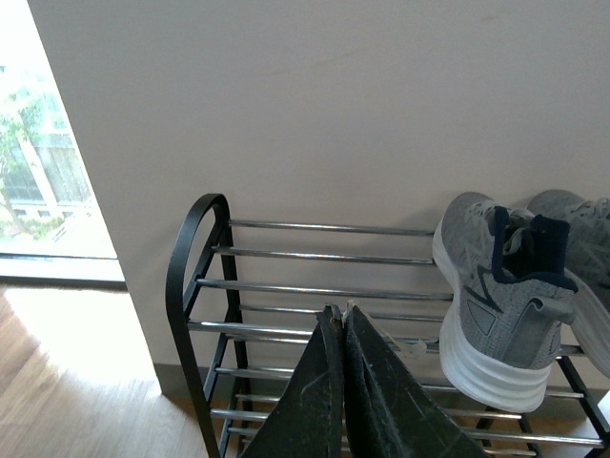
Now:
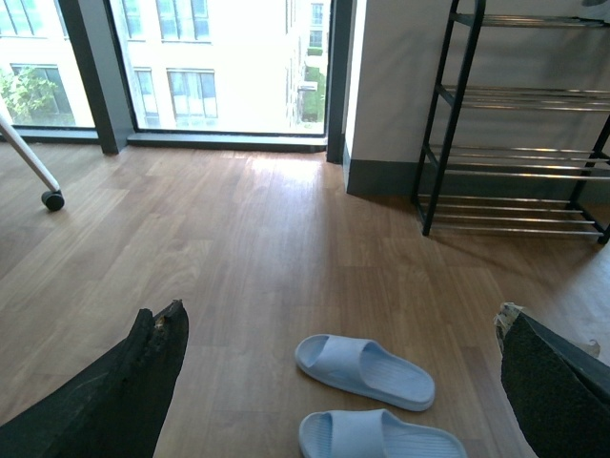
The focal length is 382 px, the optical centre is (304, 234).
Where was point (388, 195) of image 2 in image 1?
hidden
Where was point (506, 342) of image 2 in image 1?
on the gripper
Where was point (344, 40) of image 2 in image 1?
hidden
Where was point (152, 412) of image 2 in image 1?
on the gripper
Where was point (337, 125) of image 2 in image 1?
hidden
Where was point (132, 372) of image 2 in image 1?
on the gripper
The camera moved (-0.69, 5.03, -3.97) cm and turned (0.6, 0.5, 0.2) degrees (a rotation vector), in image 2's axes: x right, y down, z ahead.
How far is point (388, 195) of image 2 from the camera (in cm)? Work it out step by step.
Same point in image 1: hidden, so can't triangulate
Estimated depth ≈ 123.1 cm
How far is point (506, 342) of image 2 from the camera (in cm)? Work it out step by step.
Same point in image 1: it moves with the camera, so can't triangulate
Estimated depth ≈ 9.2 cm
